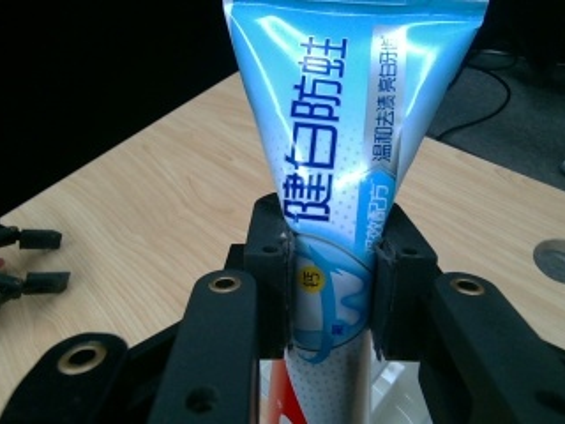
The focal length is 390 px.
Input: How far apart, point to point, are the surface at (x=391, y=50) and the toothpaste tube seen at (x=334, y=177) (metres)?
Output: roughly 0.029m
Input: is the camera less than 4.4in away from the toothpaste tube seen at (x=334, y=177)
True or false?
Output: true
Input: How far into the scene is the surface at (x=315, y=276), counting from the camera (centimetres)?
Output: roughly 8.6cm
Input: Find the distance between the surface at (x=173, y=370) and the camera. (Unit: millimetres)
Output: roughly 53mm
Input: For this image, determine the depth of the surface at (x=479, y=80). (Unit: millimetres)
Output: roughly 1640mm
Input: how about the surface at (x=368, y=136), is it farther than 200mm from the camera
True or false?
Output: false
